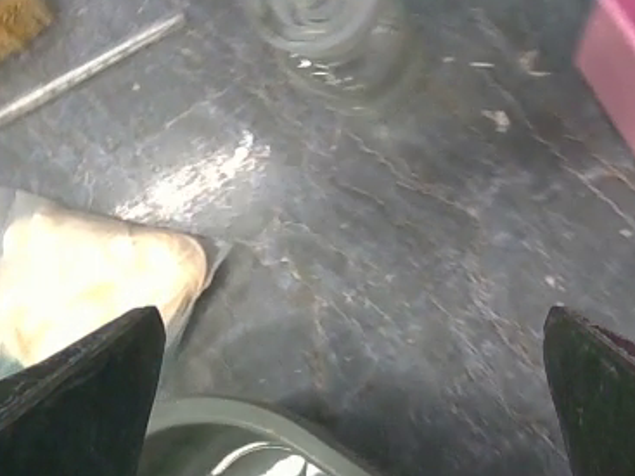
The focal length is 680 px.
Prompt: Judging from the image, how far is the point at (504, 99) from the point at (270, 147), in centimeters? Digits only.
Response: 9.6

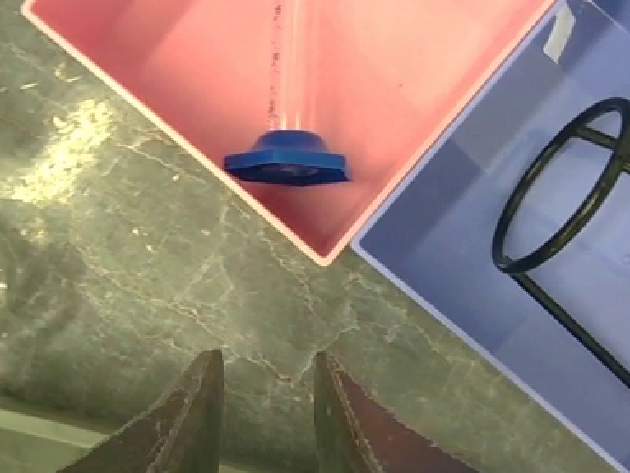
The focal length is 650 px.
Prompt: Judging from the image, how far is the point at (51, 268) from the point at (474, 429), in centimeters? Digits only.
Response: 22.5

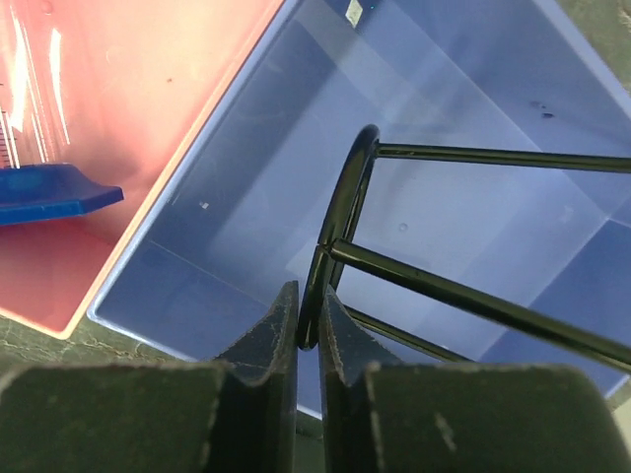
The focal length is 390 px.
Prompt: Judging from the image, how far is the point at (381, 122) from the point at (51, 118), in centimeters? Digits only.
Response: 15.0

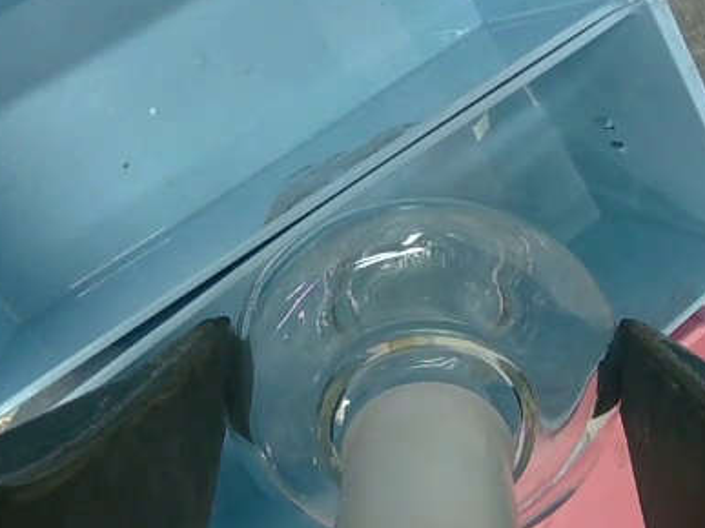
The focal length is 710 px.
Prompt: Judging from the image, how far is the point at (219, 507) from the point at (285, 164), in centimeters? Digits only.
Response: 10.3

